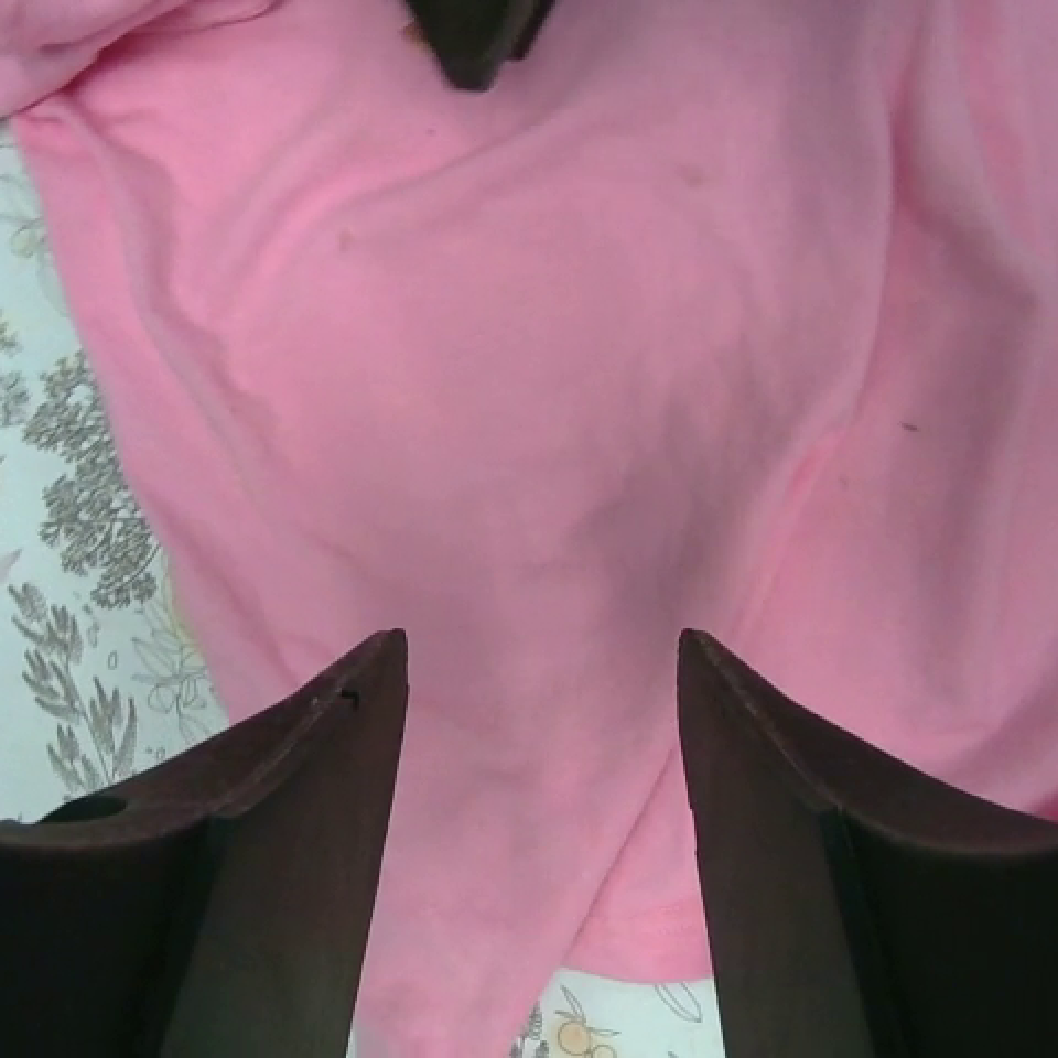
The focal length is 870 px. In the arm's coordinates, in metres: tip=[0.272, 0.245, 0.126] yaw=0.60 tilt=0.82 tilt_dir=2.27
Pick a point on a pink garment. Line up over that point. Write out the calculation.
Pink garment: at (814, 329)
Going straight down, the gripper lands at: (584, 581)
Error right in the picture ≈ 0.064 m
Error up in the picture ≈ 0.070 m
Picture right, in the arm's axes = (cos(yaw), sin(yaw)) = (cos(0.60), sin(0.60)) = (0.825, 0.565)
Picture up, in the arm's axes = (-sin(yaw), cos(yaw)) = (-0.565, 0.825)
Move = error right · picture right + error up · picture up = 0.064 · (0.825, 0.565) + 0.070 · (-0.565, 0.825) = (0.013, 0.094) m
Target = tip + move = (0.272, 0.245) + (0.013, 0.094) = (0.285, 0.339) m
Length of the move = √(0.013² + 0.094²) = 0.095 m
Already lined up (within 0.02 m)? 0.095 ≥ 0.02, so no
